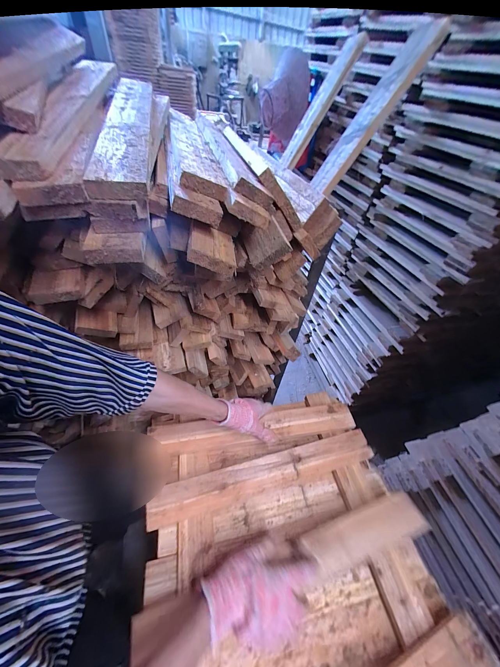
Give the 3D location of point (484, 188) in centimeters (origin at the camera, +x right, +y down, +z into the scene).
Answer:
(66.2, -41.1, 69.3)

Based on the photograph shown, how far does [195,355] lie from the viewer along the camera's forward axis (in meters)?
0.558

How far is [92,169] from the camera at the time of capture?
27.1 cm

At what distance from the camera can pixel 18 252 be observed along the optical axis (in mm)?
344

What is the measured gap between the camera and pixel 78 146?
29.6 cm

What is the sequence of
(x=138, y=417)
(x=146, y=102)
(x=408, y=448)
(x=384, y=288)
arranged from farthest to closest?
(x=384, y=288), (x=408, y=448), (x=138, y=417), (x=146, y=102)

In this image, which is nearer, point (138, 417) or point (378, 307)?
point (138, 417)

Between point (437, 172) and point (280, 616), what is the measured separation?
1.121m

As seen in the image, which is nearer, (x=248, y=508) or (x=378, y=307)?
(x=248, y=508)

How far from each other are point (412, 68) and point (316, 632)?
930 mm

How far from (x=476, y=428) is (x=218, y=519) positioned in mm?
731

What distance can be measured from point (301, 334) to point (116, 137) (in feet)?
4.945

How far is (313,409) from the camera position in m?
0.625

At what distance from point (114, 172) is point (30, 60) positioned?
18.0cm

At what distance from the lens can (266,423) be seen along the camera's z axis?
0.588 m

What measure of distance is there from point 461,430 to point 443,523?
36.8 centimetres

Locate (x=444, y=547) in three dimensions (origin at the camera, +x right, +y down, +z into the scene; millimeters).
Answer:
(659, 726, 832)

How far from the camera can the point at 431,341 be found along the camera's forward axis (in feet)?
3.476

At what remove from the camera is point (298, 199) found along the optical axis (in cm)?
48.4

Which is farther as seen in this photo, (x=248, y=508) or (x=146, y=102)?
(x=248, y=508)

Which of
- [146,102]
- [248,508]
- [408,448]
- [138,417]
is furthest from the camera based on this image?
[408,448]

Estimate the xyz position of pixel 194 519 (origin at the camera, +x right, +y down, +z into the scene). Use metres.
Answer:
(-0.105, 0.353, 0.465)

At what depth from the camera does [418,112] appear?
707mm
